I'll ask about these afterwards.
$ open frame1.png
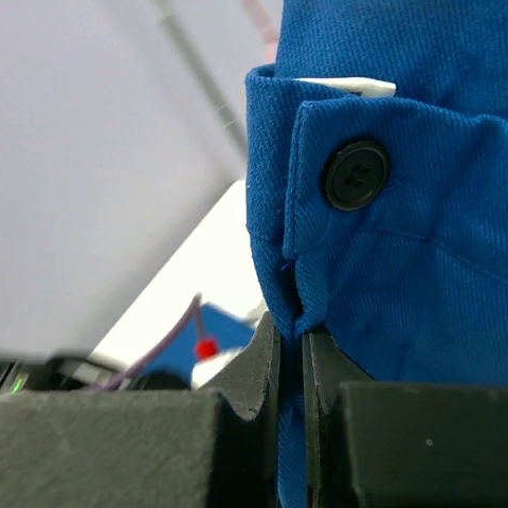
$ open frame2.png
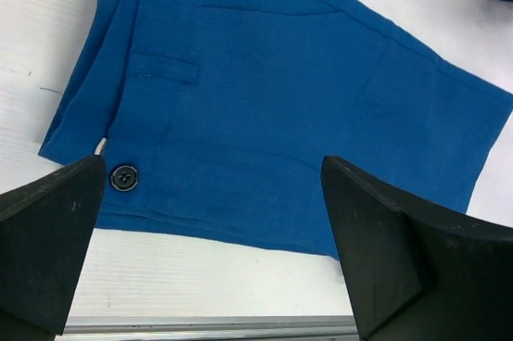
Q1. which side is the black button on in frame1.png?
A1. right

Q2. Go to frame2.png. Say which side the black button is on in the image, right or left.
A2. left

